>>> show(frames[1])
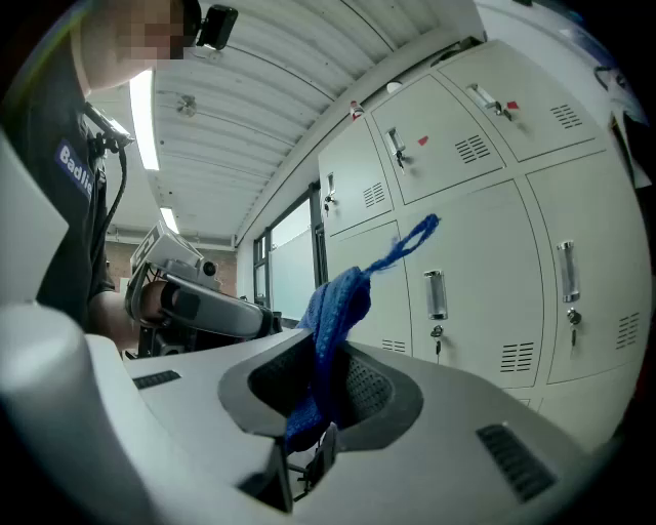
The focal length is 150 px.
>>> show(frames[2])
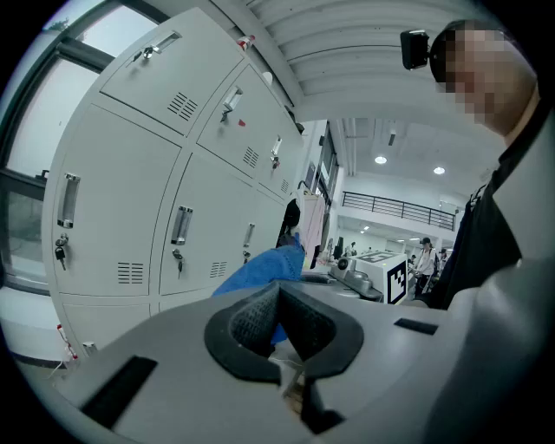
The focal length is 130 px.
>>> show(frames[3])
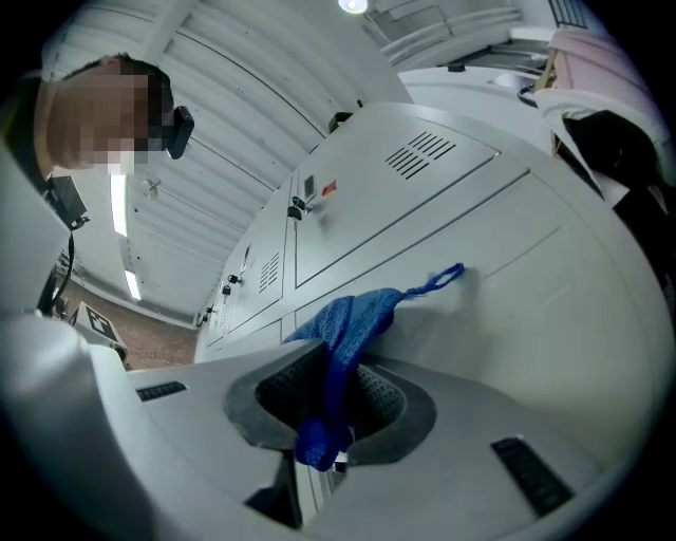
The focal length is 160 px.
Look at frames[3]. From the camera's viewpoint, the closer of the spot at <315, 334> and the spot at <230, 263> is the spot at <315, 334>.
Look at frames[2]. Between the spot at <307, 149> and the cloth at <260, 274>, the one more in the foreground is the cloth at <260, 274>.
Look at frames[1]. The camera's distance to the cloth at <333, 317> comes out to 9.1 cm.
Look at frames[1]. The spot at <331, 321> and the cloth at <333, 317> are 0.3 cm apart.
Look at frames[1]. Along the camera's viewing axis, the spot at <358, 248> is 48.2 cm out.
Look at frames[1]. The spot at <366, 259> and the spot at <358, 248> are 4.8 cm apart.
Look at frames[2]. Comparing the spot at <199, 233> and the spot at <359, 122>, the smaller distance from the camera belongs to the spot at <199, 233>.
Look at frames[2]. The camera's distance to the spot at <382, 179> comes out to 442.4 cm.
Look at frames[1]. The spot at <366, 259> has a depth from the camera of 45.6 cm.
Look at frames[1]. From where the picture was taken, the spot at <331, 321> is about 9.0 cm away.
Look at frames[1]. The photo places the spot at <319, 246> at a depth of 172.3 cm.
